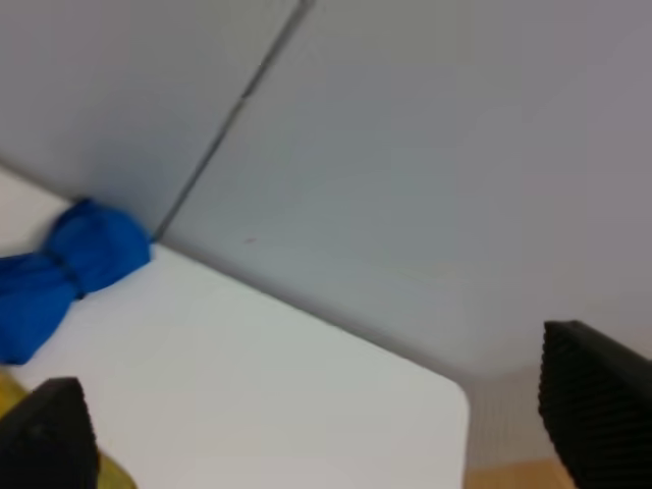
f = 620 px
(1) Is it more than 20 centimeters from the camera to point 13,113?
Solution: yes
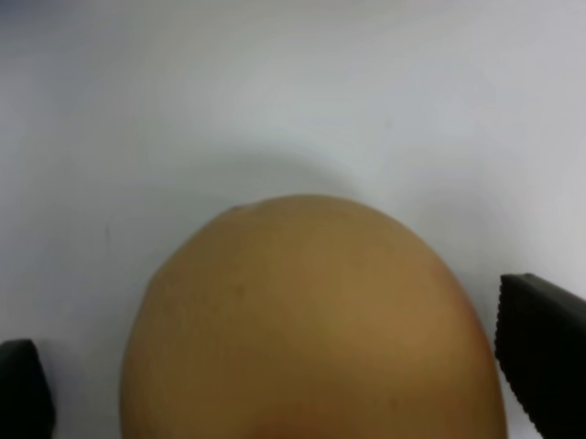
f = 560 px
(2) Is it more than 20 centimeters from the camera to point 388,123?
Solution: no
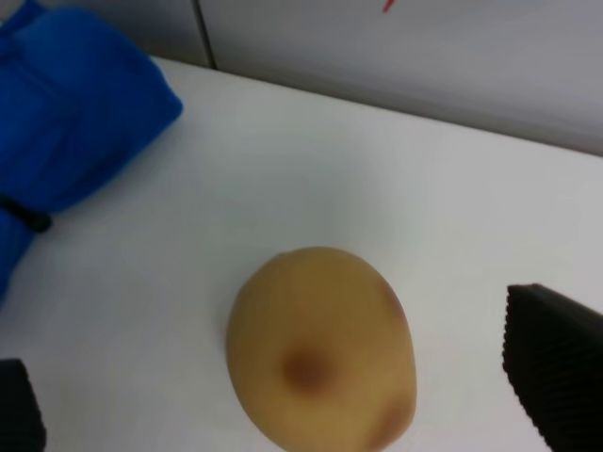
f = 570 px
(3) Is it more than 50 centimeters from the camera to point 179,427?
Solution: no
